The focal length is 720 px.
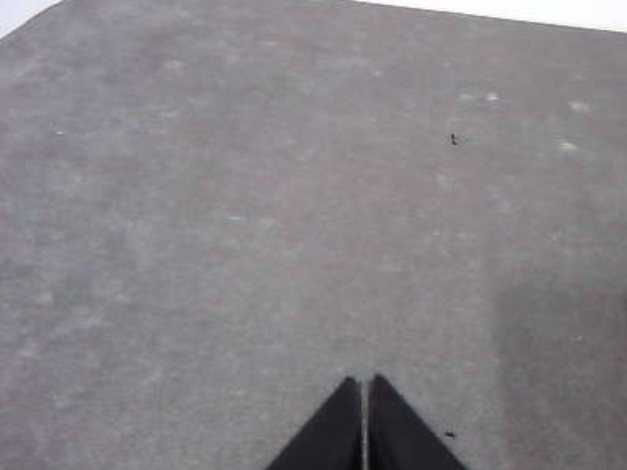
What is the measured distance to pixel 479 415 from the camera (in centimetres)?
28.0

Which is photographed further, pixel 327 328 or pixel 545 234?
pixel 545 234

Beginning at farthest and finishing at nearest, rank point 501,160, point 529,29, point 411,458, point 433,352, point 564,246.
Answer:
point 529,29 → point 501,160 → point 564,246 → point 433,352 → point 411,458

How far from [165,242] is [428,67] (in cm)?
31.5

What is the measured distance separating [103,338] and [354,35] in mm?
423

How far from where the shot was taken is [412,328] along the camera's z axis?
12.60 inches

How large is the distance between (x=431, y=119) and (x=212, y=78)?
166mm

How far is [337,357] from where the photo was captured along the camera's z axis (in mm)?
303

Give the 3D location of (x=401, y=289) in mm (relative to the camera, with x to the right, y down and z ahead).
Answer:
(43, 26, 343)

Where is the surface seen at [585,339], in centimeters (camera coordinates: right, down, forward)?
(12.3, 4.8, 31.8)

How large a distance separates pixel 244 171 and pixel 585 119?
264 mm

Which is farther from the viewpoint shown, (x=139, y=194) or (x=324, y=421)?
(x=139, y=194)

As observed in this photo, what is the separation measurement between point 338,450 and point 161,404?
0.632 feet

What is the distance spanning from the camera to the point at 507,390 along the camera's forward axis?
0.955ft

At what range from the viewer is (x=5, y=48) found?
56.4 cm

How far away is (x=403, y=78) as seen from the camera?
56.8 cm

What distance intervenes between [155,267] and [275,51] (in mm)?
305

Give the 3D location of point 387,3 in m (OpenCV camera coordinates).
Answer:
(0.076, -0.237, 0.726)

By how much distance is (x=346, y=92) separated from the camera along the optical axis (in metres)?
0.535

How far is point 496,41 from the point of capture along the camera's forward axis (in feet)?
2.159

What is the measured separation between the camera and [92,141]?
17.57 inches

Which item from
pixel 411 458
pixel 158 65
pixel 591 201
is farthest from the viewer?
pixel 158 65

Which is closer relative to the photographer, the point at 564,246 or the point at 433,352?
the point at 433,352
